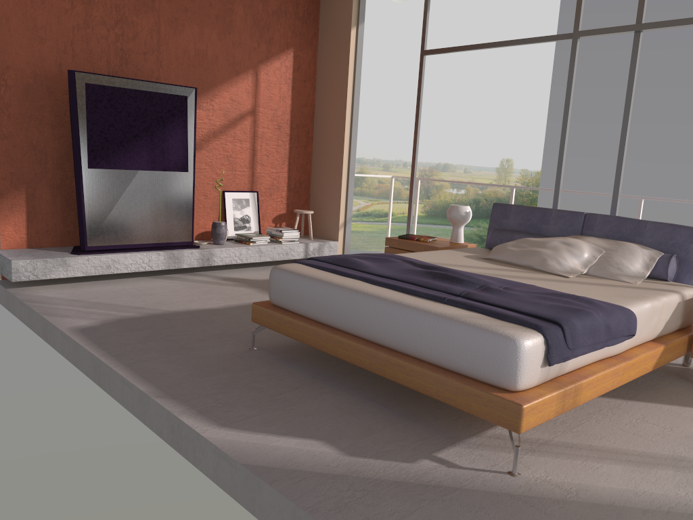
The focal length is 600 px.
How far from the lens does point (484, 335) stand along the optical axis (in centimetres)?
260

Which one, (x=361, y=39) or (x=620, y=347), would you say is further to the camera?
(x=361, y=39)

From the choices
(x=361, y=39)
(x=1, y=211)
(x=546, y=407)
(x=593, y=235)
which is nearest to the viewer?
(x=546, y=407)

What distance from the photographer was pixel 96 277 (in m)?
5.70

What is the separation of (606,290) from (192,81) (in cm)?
462

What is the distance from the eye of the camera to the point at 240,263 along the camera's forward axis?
250 inches

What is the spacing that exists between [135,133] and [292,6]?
2621mm

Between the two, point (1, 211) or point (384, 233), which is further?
point (384, 233)

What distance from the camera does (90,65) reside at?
18.3 ft

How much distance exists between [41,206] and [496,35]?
21.4 meters

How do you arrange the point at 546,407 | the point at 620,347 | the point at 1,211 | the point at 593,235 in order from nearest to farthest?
the point at 546,407, the point at 620,347, the point at 593,235, the point at 1,211

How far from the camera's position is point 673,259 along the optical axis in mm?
4047

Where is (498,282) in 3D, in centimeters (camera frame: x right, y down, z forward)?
(89, 13, 353)

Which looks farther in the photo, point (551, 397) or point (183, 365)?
point (183, 365)

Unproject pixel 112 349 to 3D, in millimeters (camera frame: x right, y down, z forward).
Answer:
(-1446, 553, 3701)

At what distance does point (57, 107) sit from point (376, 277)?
3.71m

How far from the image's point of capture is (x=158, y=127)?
5669 millimetres

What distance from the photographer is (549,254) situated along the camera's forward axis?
4.17 metres

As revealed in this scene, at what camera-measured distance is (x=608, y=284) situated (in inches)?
149

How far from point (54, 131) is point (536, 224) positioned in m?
4.33

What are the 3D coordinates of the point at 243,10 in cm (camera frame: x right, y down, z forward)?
(-112, -272, 653)

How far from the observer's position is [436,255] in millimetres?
4573

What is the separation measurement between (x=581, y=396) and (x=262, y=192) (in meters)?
4.99
